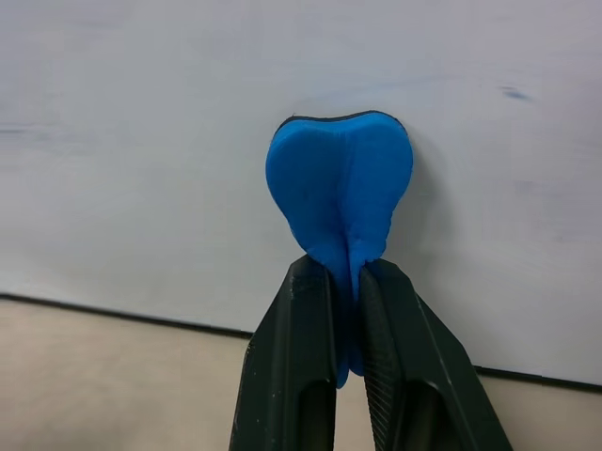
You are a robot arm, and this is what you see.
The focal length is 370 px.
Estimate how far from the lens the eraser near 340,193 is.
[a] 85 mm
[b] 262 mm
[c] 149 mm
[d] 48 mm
a
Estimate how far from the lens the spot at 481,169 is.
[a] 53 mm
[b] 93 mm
b
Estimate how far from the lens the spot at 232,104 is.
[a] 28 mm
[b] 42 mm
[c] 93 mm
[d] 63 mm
c
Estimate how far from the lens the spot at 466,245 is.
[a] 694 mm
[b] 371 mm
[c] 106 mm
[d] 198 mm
c
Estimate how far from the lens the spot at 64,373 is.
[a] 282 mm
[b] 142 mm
b
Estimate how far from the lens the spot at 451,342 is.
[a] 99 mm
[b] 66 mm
b
